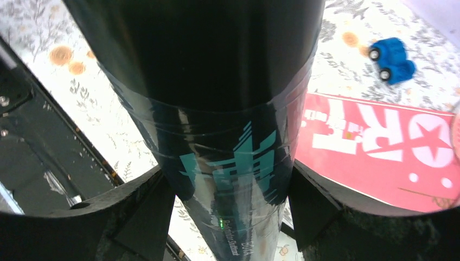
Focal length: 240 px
Query: How big is the gap between the gripper tips and the black tube at (x=205, y=60)? In inches, please.
Result: It's 3.9 inches.
Query: Work out how far the pink cover at (x=376, y=145) is from the camera's viewpoint. In inches, please.
Result: I'd estimate 16.6 inches.
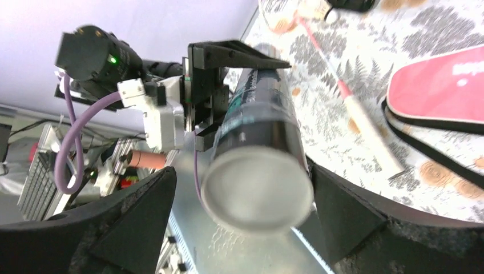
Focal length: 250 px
Query: How big is the gap between the gripper tips and the white lid at (x=257, y=191)? In inches, please.
Result: It's 0.6 inches.
Query: Work out how far the pink cover at (x=436, y=88) is from the camera's viewpoint. In inches, please.
Result: I'd estimate 14.7 inches.
